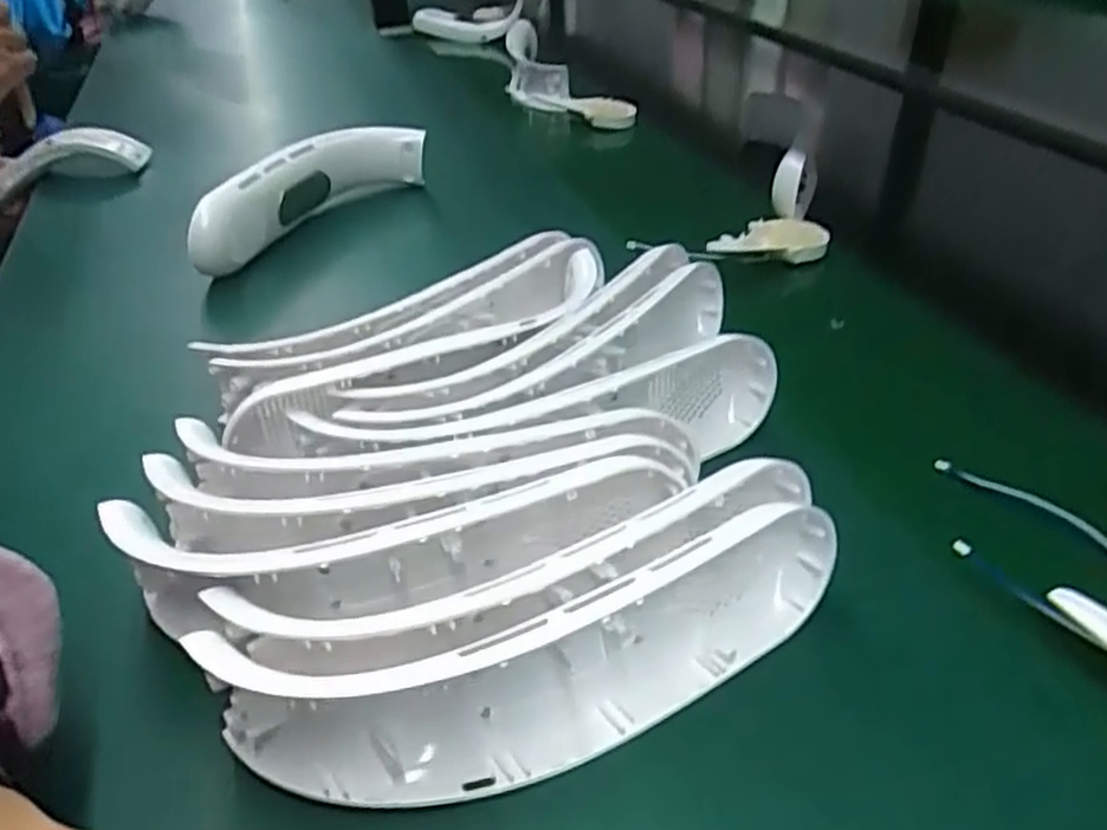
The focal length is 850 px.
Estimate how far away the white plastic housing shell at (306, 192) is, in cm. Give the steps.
Edges: (186, 245), (426, 133)
Actual span ≈ 18.5 cm
Apparent span = sqrt((426 - 186)^2 + (245 - 133)^2) = 265 px
Distance = focal length * actual span / apparent span = 850 * 18.5 / 265 = 59.3 cm
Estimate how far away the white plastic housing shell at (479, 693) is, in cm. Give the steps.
Edges: (223, 730), (825, 594)
Actual span ≈ 18.6 cm
Apparent span = sqrt((825 - 223)^2 + (730 - 594)^2) = 617 px
Distance = focal length * actual span / apparent span = 850 * 18.6 / 617 = 25.6 cm
